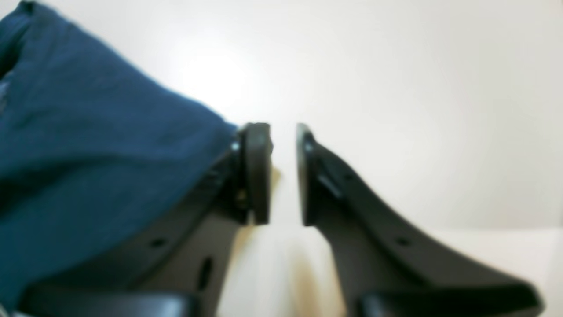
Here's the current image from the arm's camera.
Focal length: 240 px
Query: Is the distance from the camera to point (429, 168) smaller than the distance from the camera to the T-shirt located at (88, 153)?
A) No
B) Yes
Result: A) No
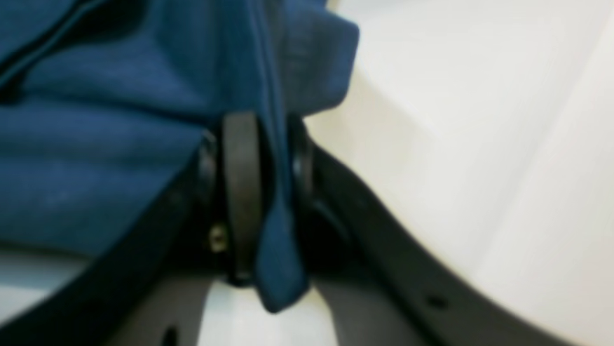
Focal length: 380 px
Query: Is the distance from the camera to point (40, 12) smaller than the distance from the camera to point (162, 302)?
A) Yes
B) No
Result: B) No
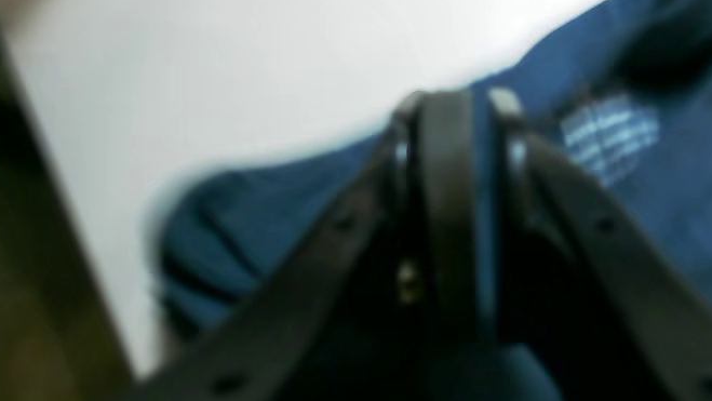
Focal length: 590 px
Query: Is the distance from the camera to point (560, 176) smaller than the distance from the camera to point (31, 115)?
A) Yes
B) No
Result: A) Yes
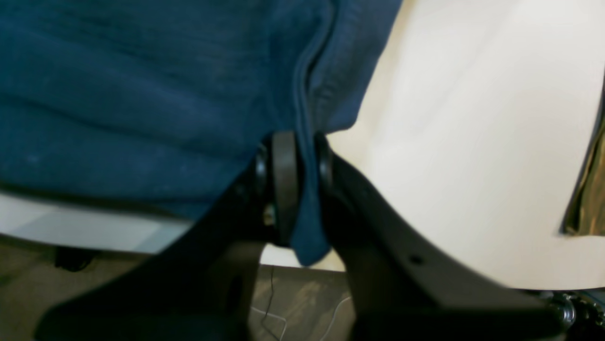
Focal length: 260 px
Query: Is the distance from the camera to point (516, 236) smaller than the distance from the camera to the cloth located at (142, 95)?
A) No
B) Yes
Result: A) No
